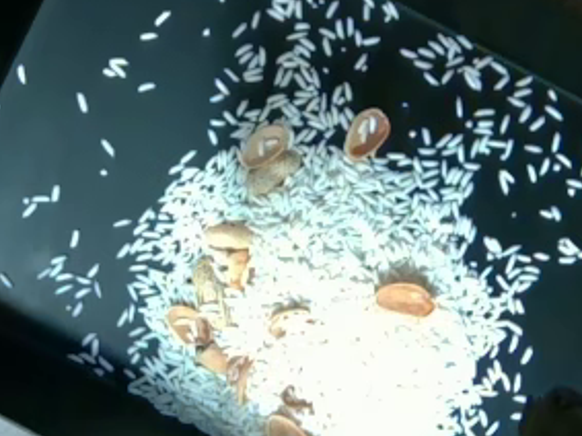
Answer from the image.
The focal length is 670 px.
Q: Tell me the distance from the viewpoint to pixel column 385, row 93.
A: about 236 mm
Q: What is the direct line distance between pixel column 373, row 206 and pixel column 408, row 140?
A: about 26 mm
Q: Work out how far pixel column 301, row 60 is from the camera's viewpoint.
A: about 232 mm
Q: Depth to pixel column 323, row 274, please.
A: about 237 mm
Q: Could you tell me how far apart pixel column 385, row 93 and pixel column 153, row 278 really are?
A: about 104 mm
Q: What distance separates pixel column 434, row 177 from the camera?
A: about 240 mm
